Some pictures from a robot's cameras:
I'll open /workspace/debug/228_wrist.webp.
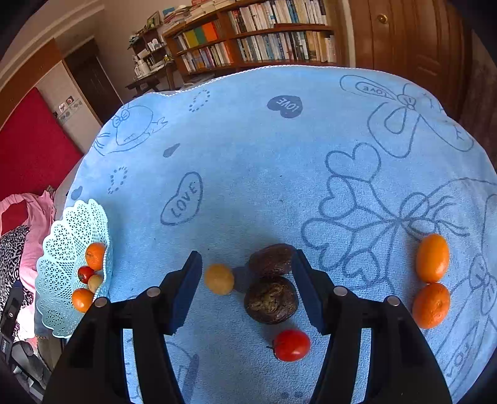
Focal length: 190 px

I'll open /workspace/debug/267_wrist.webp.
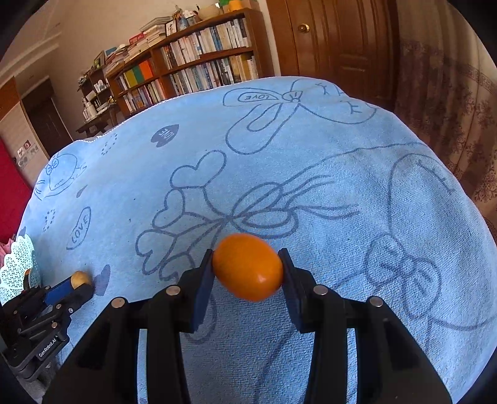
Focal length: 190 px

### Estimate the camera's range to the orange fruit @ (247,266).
97 millimeters

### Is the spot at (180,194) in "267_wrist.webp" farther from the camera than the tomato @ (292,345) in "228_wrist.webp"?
yes

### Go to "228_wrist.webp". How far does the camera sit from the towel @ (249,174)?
230 millimeters

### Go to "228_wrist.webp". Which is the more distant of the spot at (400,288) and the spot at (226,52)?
the spot at (226,52)

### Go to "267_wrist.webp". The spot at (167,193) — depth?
215 millimeters

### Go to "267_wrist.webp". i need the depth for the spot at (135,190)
235 millimeters

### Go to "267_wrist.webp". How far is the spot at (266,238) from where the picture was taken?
153 millimeters

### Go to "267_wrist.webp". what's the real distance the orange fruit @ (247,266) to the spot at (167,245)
103 millimeters

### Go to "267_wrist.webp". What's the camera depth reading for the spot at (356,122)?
223 millimeters

